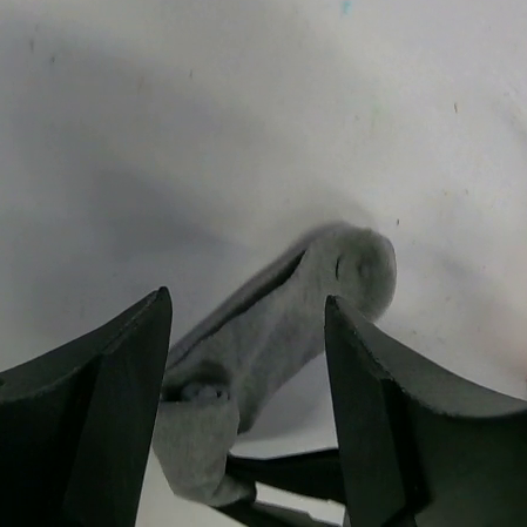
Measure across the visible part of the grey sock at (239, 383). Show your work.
Actual size ~ 16.4 cm
Opposite edges: (169, 482), (351, 227)
Apparent size = sqrt((351 - 169)**2 + (482 - 227)**2) = 313 px
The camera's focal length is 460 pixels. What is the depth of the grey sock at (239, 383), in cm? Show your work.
Depth = focal length * actual size / apparent size = 460 * 16.4 / 313 = 24.1 cm
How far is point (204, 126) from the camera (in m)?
0.195
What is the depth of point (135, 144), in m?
0.183
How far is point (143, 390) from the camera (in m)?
0.118
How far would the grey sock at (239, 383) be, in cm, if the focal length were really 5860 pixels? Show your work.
Depth = focal length * actual size / apparent size = 5860 * 16.4 / 313 = 307.0 cm
